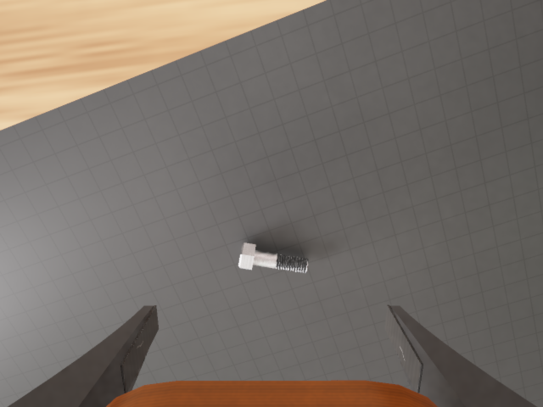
Give me the range from the camera to the bolt at pixel (270, 259).
Answer:
~176 mm
what is distance between the spot at pixel (44, 326) and the bolt at pixel (270, 259)
Answer:
~137 mm
Would you say the spot at pixel (44, 326) or the spot at pixel (289, 108) is farther from the camera?
Answer:
The spot at pixel (44, 326)
Which would the camera see as farther away: the spot at pixel (91, 64) or the spot at pixel (131, 262)?
Answer:
The spot at pixel (131, 262)
Distance between the spot at pixel (47, 283) and the spot at pixel (131, 262) please
Answer:
~49 mm
What is the Euclidean distance between the spot at pixel (91, 64) and the spot at pixel (289, 108)?
Answer:
~93 mm
